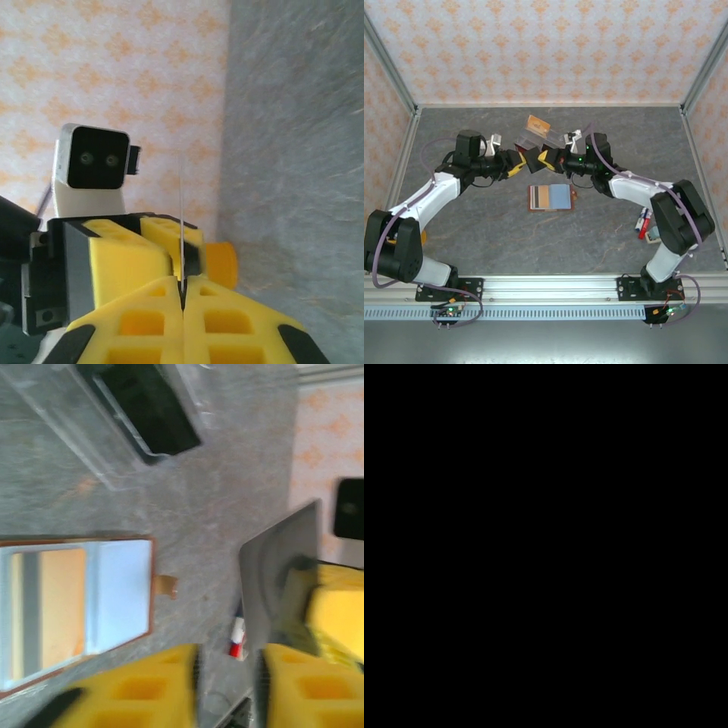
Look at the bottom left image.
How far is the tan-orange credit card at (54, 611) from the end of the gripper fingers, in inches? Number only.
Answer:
6.9
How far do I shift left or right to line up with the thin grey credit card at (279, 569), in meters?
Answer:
0.018 right
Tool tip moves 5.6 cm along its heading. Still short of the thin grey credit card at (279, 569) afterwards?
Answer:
no
